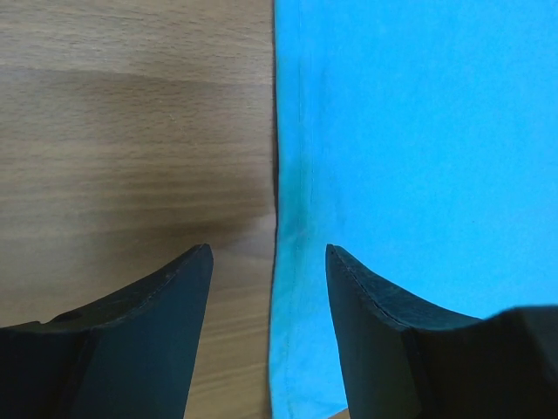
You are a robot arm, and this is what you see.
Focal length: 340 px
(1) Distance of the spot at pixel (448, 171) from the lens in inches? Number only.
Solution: 8.2
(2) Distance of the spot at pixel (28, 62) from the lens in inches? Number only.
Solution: 4.9
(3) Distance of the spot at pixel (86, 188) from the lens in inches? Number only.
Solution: 5.7
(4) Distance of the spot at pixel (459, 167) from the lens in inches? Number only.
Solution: 8.3
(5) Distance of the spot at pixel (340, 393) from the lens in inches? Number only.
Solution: 9.2
